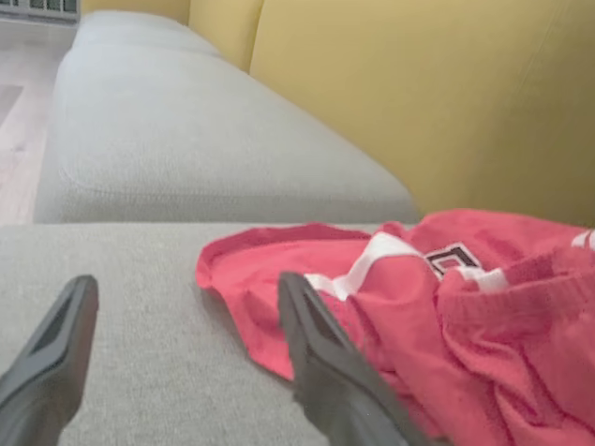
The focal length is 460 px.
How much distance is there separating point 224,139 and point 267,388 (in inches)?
19.49

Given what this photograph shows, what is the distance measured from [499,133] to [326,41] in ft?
1.769

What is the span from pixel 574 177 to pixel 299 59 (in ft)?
2.294

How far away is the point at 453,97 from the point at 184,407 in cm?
65.5

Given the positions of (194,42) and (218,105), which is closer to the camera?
(218,105)

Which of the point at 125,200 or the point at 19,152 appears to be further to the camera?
the point at 19,152

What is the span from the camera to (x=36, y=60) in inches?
94.96

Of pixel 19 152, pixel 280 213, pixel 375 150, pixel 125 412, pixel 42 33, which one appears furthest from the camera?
pixel 42 33

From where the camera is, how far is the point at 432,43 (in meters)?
0.803

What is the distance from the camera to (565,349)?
23.6 centimetres

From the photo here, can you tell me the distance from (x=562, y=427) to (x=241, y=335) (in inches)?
6.19

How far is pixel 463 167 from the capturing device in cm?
74.5

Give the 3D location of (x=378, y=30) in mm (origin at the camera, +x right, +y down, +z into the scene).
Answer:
(149, -369, 935)

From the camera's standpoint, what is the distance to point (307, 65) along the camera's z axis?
1.182 m

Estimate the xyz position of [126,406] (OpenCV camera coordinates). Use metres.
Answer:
(-0.087, 0.095, 0.226)

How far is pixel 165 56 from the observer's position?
1.230 metres

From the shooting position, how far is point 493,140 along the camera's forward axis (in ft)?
2.345

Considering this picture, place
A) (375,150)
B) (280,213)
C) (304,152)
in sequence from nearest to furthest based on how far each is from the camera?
(280,213) < (304,152) < (375,150)

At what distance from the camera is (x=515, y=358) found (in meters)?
0.256

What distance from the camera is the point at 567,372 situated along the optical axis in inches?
9.30

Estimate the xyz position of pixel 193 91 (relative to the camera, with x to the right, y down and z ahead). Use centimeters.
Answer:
(-21.4, -27.5, 93.7)

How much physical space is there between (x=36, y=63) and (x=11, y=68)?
0.724 feet

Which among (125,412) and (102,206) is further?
(102,206)
